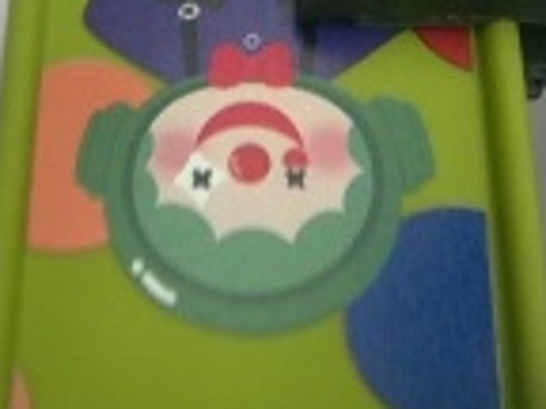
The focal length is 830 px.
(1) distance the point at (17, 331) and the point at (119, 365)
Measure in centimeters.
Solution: About 1.4 cm
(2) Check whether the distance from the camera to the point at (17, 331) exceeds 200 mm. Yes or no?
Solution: No
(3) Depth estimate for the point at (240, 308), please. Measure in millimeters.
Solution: About 104 mm
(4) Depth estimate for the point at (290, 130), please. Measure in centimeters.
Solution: About 11.3 cm
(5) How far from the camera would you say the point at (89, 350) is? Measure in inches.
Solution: About 4.0 in
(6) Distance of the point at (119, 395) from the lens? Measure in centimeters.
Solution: About 9.9 cm
